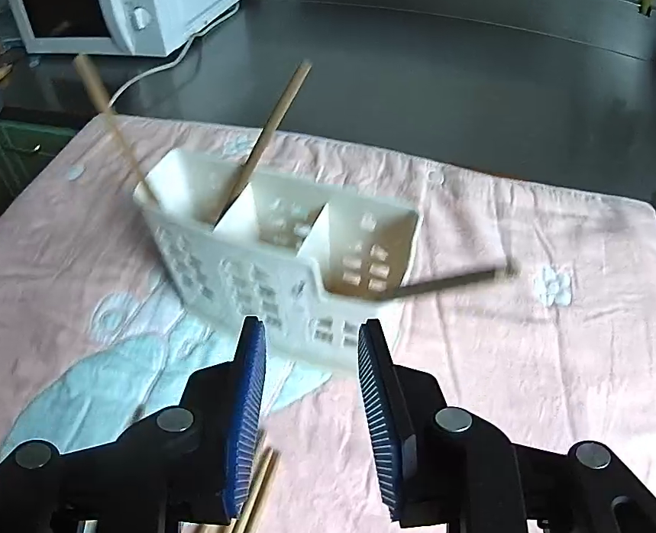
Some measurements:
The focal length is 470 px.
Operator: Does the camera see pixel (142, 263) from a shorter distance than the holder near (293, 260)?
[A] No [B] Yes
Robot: A
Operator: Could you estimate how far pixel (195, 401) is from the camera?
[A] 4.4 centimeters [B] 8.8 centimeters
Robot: B
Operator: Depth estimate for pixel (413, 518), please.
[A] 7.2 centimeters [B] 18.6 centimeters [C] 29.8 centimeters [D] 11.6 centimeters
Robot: A
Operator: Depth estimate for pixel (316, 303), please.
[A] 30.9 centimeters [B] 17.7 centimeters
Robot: A
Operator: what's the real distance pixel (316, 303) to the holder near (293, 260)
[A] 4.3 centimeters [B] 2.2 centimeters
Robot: A
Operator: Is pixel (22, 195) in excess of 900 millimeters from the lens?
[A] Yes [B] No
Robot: B
